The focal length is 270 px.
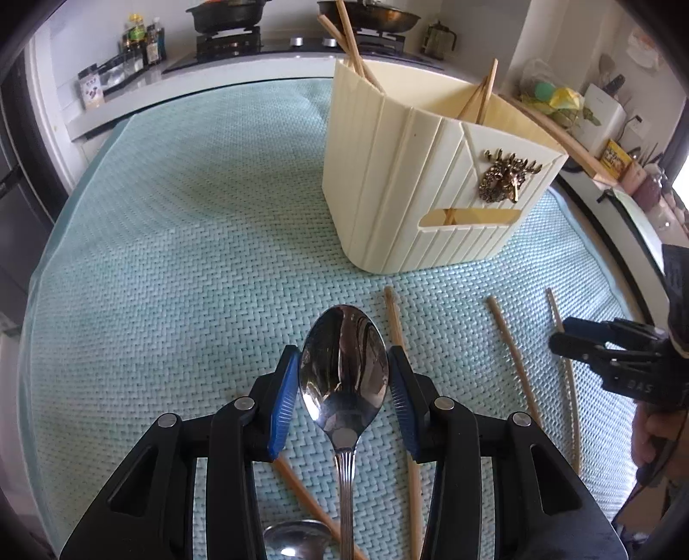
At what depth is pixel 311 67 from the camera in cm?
42.0

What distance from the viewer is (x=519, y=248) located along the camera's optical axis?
0.24m

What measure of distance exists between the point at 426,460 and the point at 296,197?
0.23 meters

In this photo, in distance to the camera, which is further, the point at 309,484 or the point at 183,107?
the point at 183,107

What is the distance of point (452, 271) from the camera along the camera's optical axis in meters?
0.21

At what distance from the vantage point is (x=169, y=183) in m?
0.23

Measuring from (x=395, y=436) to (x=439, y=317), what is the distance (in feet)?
0.29

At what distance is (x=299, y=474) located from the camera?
0.12 metres

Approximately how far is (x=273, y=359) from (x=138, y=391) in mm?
101

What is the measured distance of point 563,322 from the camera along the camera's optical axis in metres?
0.20

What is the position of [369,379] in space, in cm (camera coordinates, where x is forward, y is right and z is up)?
(10.1, 1.1, -3.7)

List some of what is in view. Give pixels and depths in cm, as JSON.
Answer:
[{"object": "holder", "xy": [413, 181], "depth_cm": 12.5}, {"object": "spoon", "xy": [343, 366], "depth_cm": 10.2}, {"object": "mat", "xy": [172, 258], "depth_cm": 18.4}]

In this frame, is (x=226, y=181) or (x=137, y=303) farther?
(x=226, y=181)

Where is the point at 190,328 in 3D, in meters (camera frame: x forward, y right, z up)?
(0.159, -0.104, -0.030)

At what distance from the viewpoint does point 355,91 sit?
0.12 metres

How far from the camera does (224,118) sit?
12.63 inches

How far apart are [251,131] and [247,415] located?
353mm

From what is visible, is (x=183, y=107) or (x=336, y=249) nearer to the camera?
(x=336, y=249)
